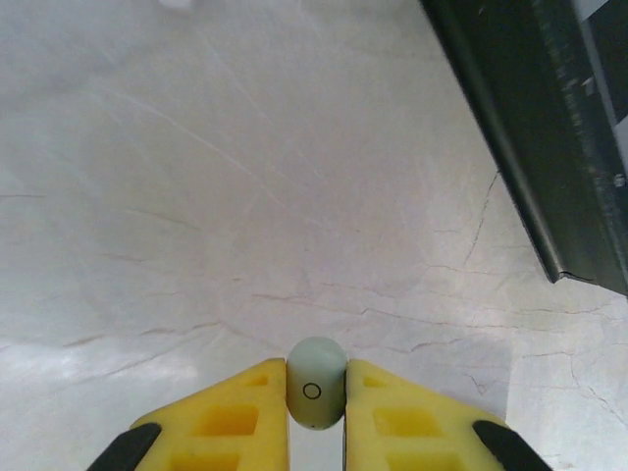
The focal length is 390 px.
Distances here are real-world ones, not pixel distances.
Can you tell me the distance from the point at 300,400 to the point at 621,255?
15.3cm

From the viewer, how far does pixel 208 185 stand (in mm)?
132

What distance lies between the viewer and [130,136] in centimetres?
12.1

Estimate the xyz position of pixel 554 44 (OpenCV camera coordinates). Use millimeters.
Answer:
(77, -60, 120)

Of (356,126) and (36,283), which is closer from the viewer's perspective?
(36,283)

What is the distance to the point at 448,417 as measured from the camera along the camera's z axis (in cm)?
6.5

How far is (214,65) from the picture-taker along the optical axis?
4.91 inches

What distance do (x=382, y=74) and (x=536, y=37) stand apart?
51 millimetres

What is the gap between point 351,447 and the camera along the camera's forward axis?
0.193 feet

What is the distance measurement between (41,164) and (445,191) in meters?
0.149

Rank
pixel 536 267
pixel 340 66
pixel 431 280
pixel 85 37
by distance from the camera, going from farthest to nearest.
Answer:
pixel 536 267 → pixel 431 280 → pixel 340 66 → pixel 85 37

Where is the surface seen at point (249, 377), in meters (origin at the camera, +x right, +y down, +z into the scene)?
(-0.013, 0.030, 0.081)

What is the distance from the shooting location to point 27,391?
0.413 ft

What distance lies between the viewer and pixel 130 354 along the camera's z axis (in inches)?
5.31

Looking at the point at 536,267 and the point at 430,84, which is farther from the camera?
the point at 536,267

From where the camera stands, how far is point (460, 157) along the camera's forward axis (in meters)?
0.166

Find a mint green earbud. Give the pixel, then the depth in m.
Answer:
(315,383), 0.083 m

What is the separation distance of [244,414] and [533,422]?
8.79 inches
